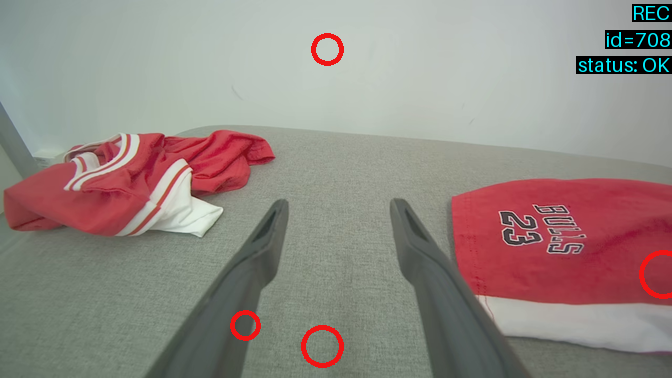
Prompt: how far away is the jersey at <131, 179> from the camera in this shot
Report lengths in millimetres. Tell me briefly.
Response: Depth: 211 mm.

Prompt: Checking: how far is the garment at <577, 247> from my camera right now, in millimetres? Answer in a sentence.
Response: That's 189 mm.

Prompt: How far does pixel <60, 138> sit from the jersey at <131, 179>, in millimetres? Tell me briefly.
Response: Estimated: 763 mm.

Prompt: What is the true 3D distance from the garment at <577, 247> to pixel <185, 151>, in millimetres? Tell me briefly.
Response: Around 391 mm.

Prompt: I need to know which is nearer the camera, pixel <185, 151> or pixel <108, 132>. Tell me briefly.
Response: Pixel <185, 151>.

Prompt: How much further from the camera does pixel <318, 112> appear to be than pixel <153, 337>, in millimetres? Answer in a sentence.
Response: I'd say 457 mm.

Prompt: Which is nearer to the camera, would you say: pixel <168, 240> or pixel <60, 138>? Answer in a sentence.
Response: Pixel <168, 240> is nearer the lens.

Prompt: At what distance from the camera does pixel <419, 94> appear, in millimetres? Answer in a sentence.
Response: It's about 582 mm away.

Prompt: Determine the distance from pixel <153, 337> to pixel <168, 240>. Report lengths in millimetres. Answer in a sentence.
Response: I'd say 81 mm.

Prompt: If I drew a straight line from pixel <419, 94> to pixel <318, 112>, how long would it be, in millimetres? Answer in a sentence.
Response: I'd say 236 mm.

